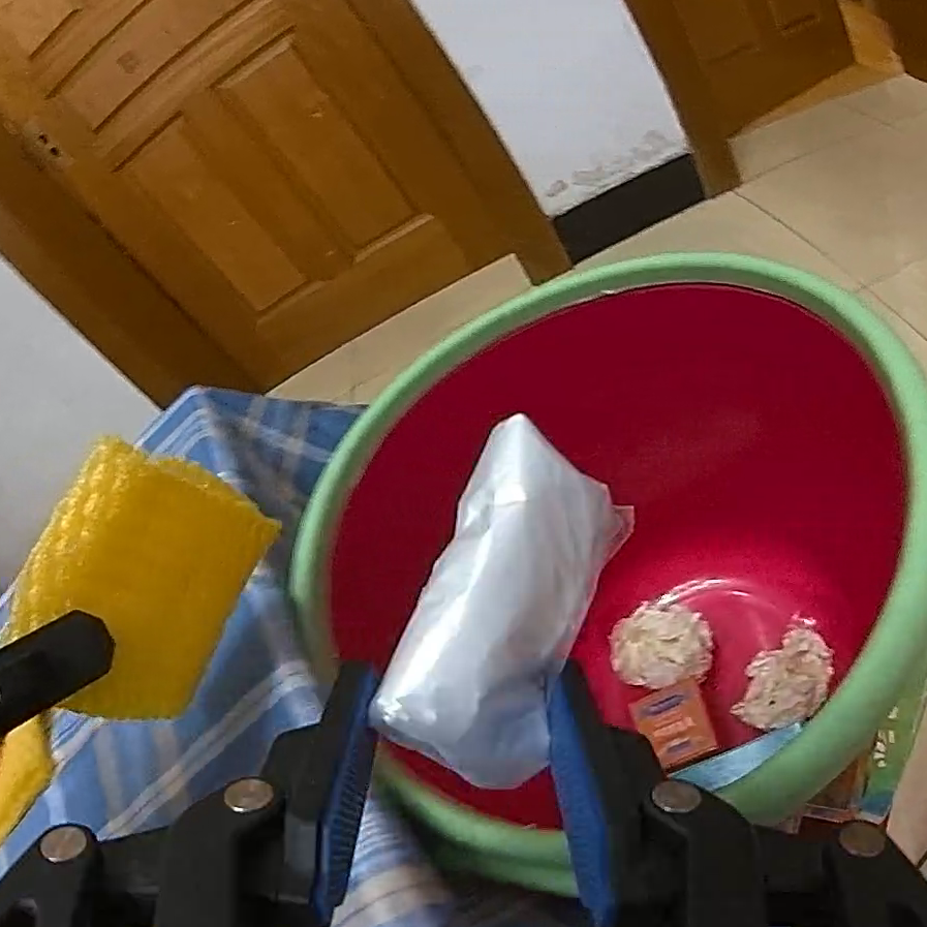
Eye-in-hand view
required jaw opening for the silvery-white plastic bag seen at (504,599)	31 millimeters
